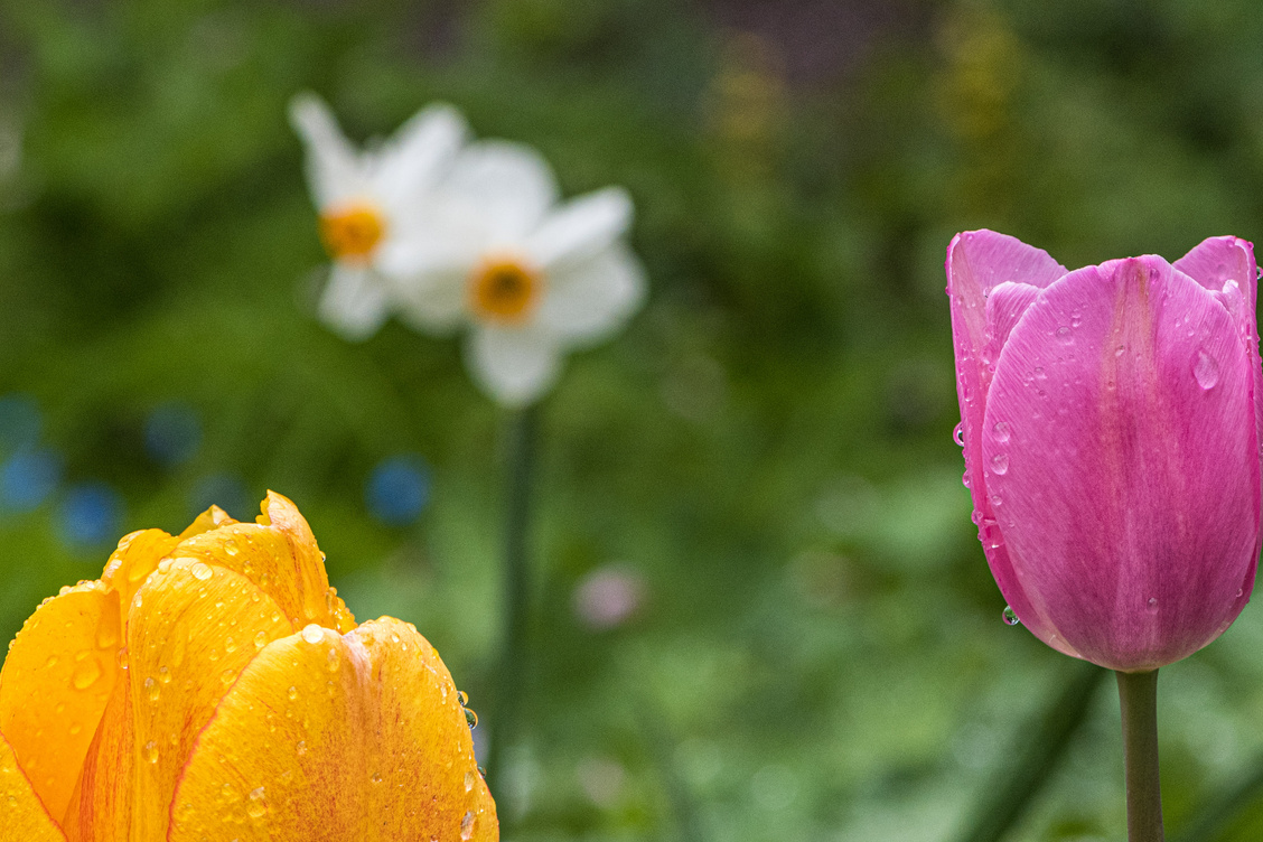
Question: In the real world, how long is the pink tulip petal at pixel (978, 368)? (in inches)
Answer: 2 in.

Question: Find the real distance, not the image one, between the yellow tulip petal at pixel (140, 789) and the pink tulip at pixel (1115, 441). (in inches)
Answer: 5 in.

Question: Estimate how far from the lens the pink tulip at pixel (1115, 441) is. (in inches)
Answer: 12 in.

